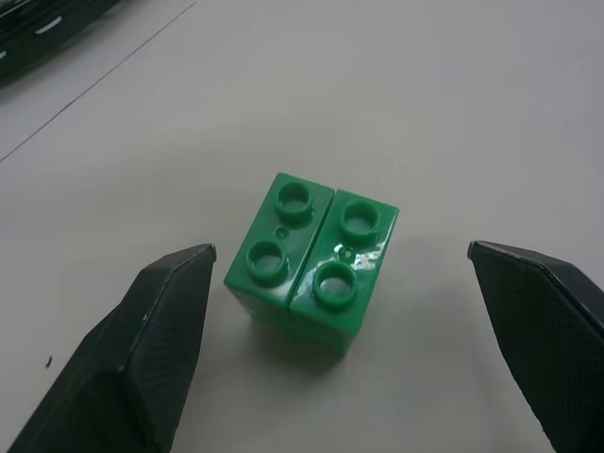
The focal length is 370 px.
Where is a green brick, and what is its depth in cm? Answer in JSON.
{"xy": [327, 306], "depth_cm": 8.1}
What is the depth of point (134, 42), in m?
0.175
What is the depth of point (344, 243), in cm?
8.9
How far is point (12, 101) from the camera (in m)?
0.163
